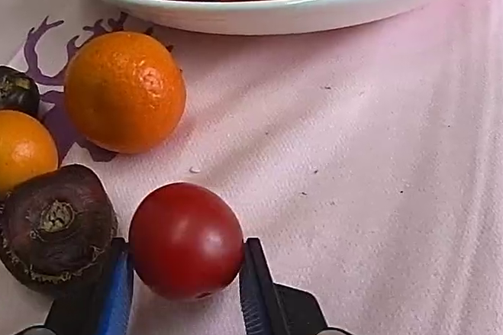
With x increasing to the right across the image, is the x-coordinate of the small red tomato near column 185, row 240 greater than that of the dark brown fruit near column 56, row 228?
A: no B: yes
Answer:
B
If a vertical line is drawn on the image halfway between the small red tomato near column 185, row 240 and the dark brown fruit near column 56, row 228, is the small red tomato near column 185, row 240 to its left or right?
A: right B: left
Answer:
A
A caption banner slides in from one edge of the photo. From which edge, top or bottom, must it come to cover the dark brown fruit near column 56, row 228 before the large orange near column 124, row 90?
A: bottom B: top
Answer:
A
